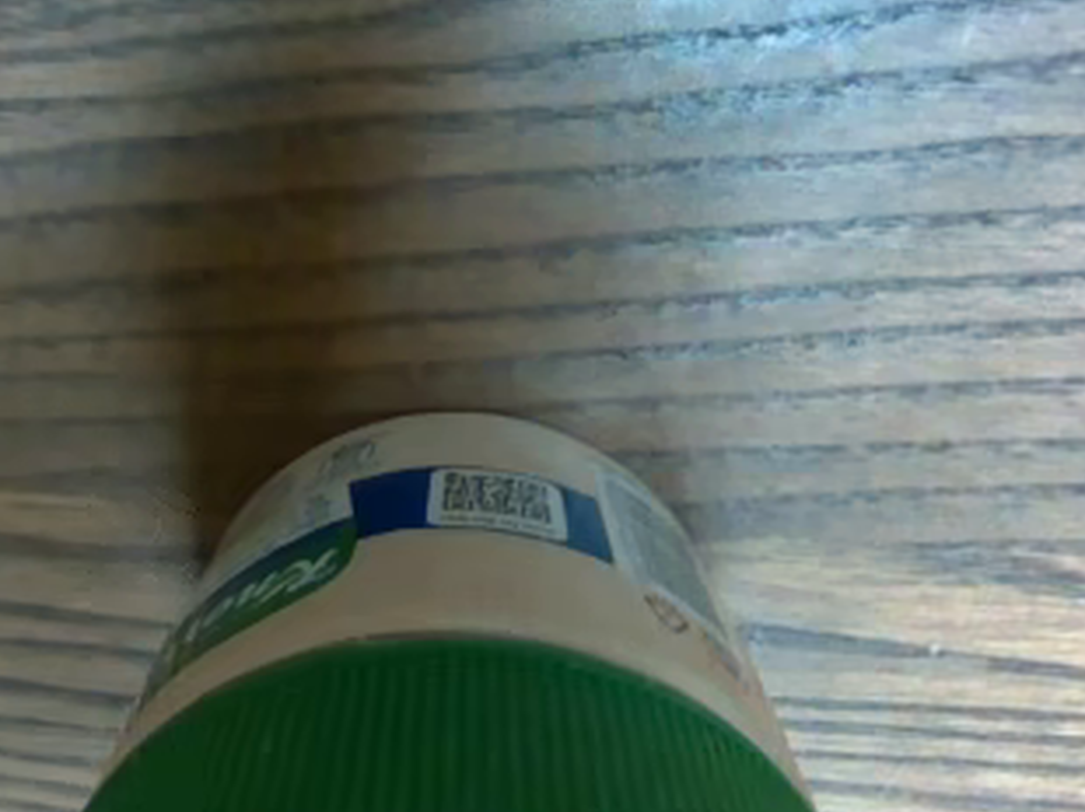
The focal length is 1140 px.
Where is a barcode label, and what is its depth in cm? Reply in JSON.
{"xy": [477, 502], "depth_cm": 11.1}
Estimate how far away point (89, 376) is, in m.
0.142
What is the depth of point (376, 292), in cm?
13.6
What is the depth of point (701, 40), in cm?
12.4
